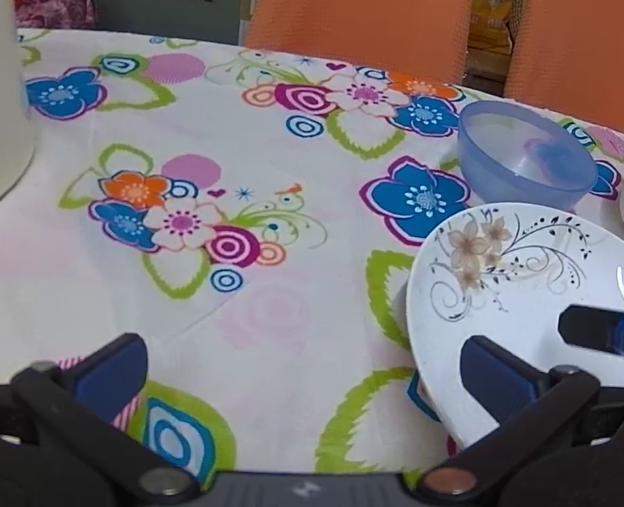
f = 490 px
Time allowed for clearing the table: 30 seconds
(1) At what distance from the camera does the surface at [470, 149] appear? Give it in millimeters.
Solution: about 272 millimeters
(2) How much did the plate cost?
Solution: Can't tell from the photo.
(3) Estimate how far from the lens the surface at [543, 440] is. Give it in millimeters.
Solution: about 72 millimeters
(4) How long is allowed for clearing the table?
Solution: 30 seconds
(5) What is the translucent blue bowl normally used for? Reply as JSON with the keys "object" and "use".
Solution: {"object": "translucent blue bowl", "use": "holding or serving food"}
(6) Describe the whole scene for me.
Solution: A table is covered with a white cloth printed with bright flowers, leaves and circles, and a plate and a bowl sit on its right side. Orange chairs stand behind the table. Dark gripper fingers reach in from the bottom of the view.
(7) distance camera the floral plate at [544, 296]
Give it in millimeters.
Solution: about 244 millimeters
